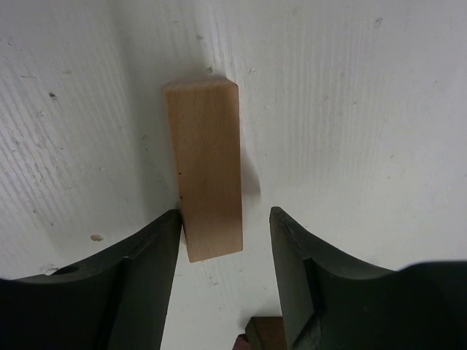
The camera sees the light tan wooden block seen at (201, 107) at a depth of 11.4 cm.
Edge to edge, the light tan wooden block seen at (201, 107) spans 2.8 cm.
